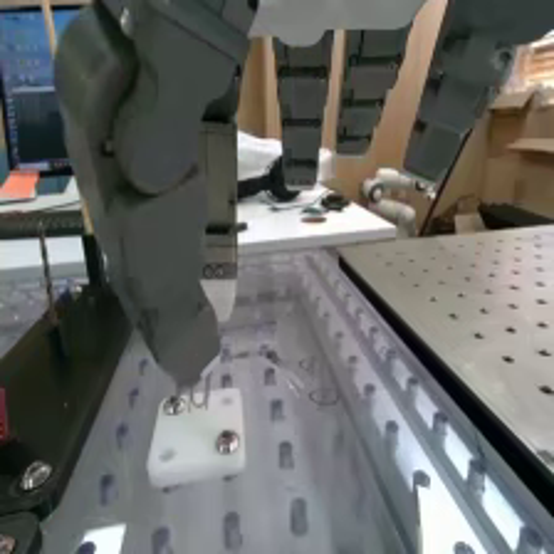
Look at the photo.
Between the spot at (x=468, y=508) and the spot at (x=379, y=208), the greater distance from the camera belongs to the spot at (x=379, y=208).
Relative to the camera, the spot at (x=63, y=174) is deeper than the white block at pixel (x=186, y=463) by 0.785 metres.
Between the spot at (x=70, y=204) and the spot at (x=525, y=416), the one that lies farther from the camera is the spot at (x=70, y=204).
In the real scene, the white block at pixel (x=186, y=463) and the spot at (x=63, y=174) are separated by 0.999 metres, point to point.
